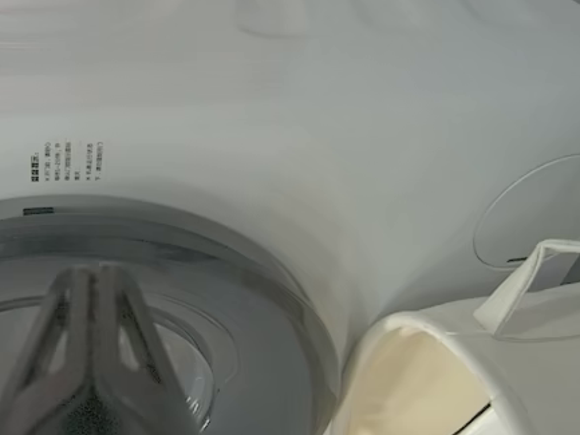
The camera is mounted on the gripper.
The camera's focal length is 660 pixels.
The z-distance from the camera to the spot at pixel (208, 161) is 44.2cm.
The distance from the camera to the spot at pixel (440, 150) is 50.4cm.
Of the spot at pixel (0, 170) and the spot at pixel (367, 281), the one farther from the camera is the spot at pixel (367, 281).
